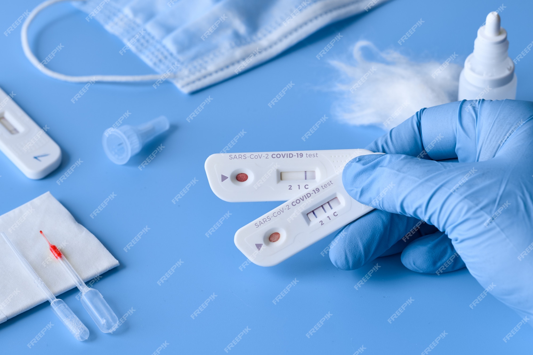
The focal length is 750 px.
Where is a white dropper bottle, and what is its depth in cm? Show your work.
Location: (489, 65)
Edge pixels: (485, 98), (495, 12)
Size in pixels = √((495 − 485)² + (98 − 12)²) = 87 px
Physical size ≈ 3.9 cm
Depth = focal length × physical size / size in pixels = 750 × 3.9 / 87 = 33.6 cm
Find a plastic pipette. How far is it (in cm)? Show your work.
Location: (88, 294)
Edge pixels: (40, 231), (113, 330)
Size in pixels = √((113 − 40)² + (330 − 231)²) = 123 px
Physical size ≈ 5.2 cm
Depth = focal length × physical size / size in pixels = 750 × 5.2 / 123 = 31.7 cm
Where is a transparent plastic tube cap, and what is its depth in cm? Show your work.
Location: (131, 138)
Edge pixels: (104, 151), (168, 121)
Size in pixels = √((168 − 104)² + (151 − 121)²) = 71 px
Physical size ≈ 3.4 cm
Depth = focal length × physical size / size in pixels = 750 × 3.4 / 71 = 35.9 cm
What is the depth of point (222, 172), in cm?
32.4
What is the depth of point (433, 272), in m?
0.317
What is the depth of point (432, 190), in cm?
29.5
